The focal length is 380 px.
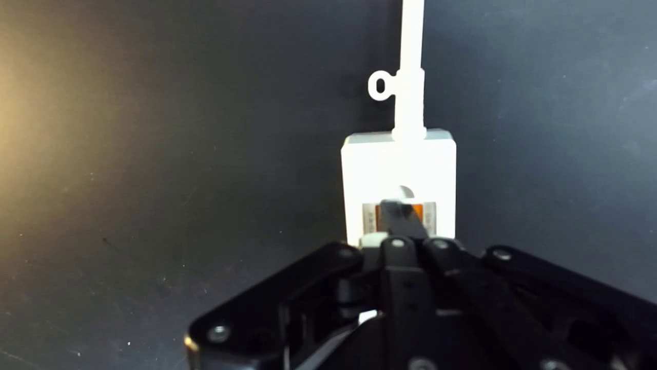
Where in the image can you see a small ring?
(372,85)

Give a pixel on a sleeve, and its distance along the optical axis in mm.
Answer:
(409,103), 173 mm

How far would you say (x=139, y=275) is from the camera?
0.832 ft

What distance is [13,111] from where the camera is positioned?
232mm

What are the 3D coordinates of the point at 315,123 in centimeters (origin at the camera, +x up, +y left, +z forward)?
(3.5, 0.8, 20.6)

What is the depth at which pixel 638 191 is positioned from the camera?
0.192 meters

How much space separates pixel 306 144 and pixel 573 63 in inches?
5.40

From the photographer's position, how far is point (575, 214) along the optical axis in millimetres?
200

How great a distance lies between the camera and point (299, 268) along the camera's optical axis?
111 millimetres

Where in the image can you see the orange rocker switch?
[418, 211]

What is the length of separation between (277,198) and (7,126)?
176mm

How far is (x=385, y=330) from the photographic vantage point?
83 millimetres

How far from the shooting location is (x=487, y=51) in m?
0.183

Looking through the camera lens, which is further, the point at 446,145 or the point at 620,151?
the point at 620,151

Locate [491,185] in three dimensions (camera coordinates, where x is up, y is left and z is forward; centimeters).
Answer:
(0.1, -8.6, 20.2)

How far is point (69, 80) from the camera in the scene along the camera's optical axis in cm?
22.0

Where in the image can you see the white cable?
[412,31]

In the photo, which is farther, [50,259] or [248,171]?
[50,259]

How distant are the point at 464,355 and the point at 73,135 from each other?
0.247 meters

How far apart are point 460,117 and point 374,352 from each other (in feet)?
0.474

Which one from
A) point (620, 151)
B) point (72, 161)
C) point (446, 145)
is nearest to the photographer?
point (446, 145)
